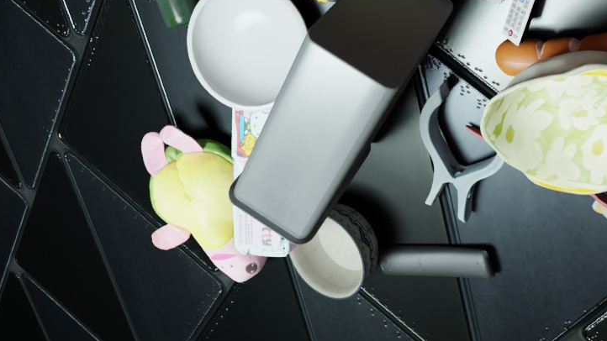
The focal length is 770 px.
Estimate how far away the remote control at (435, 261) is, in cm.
91.2
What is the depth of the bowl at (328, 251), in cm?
94.0
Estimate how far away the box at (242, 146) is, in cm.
91.6
